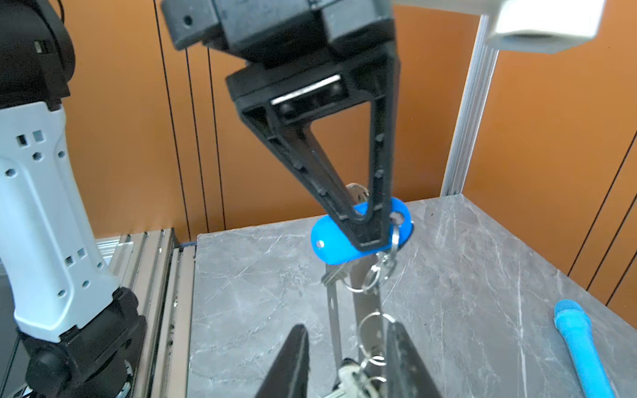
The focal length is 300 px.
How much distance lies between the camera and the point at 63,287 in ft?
0.99

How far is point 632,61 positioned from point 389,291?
0.55 m

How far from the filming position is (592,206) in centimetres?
53.4

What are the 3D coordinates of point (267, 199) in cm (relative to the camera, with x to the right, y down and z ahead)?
(-11.4, -0.3, 72.0)

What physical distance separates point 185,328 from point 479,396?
16.92 inches

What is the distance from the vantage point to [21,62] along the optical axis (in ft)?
0.76

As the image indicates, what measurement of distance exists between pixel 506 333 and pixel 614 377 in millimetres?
145

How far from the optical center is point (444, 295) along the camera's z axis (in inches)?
21.83

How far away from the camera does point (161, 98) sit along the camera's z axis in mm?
565

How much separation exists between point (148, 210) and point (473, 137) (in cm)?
79.2

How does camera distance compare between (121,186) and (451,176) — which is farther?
(451,176)

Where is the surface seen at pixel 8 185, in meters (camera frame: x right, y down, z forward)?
(-0.231, -0.012, 0.252)

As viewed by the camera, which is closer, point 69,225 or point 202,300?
point 69,225

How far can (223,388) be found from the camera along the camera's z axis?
0.43 meters

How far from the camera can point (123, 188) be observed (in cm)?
62.4

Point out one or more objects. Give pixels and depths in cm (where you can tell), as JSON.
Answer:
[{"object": "grey table", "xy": [464, 277], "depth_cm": 59.2}, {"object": "keys", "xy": [333, 275]}]

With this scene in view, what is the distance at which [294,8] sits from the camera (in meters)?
0.08

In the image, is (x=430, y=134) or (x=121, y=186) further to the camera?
(x=430, y=134)
